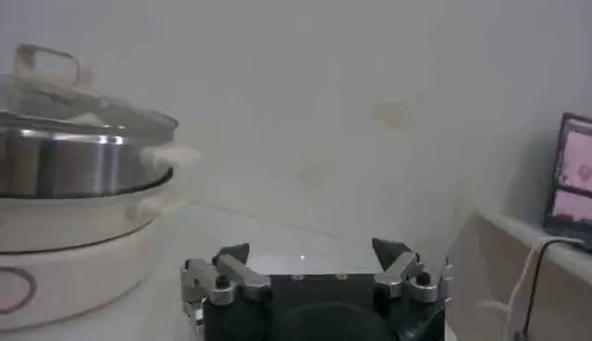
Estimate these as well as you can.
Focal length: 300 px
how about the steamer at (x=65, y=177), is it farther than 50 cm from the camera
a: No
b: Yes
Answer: a
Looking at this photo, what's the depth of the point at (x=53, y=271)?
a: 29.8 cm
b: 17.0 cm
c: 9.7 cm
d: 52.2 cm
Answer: a
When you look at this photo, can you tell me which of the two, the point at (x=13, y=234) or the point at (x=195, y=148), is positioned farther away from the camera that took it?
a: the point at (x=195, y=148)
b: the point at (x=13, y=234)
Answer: a
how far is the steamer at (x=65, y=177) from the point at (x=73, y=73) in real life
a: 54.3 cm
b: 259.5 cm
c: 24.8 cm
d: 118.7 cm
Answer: a
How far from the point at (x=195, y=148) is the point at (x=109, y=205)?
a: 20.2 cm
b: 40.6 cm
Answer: b
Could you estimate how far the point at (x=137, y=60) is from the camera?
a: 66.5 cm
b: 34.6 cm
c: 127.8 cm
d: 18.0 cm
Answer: a
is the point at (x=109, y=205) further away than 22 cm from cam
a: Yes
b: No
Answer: a
